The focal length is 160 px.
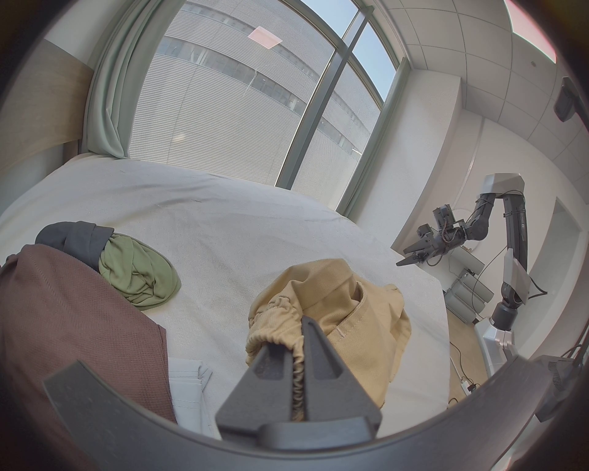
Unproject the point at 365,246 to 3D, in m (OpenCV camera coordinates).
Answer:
(0.379, 0.058, 0.804)

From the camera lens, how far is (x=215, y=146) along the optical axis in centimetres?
101.4

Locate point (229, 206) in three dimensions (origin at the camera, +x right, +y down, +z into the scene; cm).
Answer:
(-24.0, -10.9, 55.5)

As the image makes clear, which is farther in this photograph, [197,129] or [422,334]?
[197,129]

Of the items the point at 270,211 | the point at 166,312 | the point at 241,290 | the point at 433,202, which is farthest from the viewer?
the point at 433,202

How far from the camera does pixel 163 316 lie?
6.16 inches

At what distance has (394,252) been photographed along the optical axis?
97.1 centimetres

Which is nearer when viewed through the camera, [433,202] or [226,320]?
[226,320]

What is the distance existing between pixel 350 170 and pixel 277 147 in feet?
3.606

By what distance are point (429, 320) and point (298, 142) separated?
5.099ft

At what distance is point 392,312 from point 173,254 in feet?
1.369

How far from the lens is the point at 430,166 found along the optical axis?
1.435 metres

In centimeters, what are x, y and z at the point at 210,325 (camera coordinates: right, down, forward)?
(-11.2, 12.1, 18.1)

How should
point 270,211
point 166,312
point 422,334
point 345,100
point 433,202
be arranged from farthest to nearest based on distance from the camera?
point 433,202 > point 345,100 > point 270,211 > point 422,334 > point 166,312

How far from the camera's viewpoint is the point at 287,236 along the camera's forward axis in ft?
1.733

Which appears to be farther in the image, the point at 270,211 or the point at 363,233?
the point at 363,233

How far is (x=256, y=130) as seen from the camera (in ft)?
3.729

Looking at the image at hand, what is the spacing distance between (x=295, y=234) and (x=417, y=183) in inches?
74.73

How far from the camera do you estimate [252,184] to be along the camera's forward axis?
1085 millimetres

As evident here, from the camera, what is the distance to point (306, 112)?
4.128ft

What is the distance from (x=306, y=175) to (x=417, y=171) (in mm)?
1377

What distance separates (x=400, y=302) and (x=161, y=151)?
1414 mm

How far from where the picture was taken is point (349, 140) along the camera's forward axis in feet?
5.471
